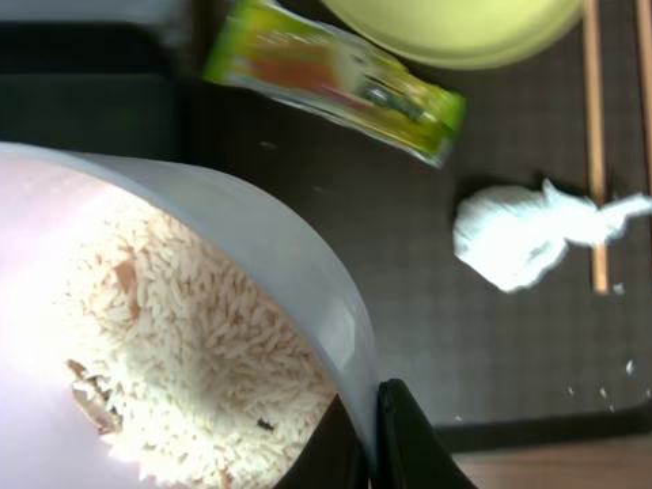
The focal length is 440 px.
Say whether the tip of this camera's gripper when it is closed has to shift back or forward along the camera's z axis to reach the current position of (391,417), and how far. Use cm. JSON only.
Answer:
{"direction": "back", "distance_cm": 2.2}

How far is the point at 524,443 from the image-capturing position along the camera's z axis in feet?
0.828

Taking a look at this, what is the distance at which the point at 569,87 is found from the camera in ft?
0.828

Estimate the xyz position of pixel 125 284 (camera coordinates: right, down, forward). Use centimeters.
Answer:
(-5.5, 1.1, 12.7)

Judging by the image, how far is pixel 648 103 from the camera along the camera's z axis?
252 millimetres

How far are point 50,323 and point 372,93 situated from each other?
19.0 cm

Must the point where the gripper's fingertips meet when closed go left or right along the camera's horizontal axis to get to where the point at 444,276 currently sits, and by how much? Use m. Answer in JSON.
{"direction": "right", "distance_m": 0.062}

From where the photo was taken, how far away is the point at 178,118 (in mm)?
252

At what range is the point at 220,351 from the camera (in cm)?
12.5

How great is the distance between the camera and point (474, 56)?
0.241 metres

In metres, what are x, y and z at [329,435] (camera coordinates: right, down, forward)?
(0.001, 0.029, 0.067)

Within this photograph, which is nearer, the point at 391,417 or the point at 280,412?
the point at 391,417

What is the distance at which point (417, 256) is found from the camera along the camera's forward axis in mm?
255

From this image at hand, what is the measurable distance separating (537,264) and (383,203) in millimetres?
94

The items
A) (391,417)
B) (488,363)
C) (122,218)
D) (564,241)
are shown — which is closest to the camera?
(391,417)

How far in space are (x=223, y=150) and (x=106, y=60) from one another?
0.074 m

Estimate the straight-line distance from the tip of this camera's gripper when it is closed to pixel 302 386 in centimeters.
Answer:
2.8

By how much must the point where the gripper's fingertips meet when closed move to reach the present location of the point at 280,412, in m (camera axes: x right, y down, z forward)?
(-0.021, 0.012, 0.028)

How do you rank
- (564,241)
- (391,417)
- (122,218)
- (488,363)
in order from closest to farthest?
1. (391,417)
2. (122,218)
3. (564,241)
4. (488,363)

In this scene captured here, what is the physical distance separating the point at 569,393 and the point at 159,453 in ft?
0.774

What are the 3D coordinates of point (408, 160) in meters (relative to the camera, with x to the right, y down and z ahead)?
(0.048, -0.049, 0.254)

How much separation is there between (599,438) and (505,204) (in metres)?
0.155

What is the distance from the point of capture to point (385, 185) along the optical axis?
254mm

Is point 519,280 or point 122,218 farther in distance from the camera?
point 519,280

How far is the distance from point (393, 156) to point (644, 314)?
7.29 inches

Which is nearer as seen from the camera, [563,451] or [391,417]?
[391,417]

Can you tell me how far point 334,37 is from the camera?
24.1 centimetres
